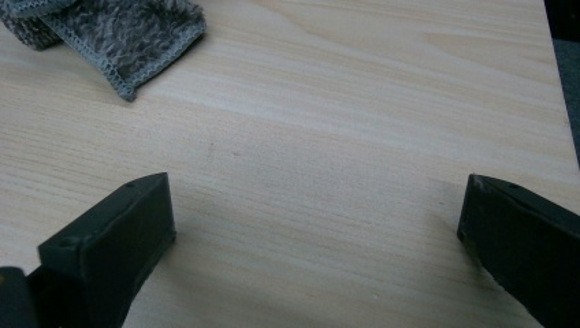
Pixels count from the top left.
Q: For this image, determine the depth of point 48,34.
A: 0.133 m
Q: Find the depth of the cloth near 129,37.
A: 0.123 m
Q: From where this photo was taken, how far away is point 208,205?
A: 0.103 m
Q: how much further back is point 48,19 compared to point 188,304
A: 0.032 m
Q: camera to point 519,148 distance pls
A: 0.113 m
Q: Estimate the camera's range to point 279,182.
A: 0.107 m
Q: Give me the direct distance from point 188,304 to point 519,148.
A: 0.130 m
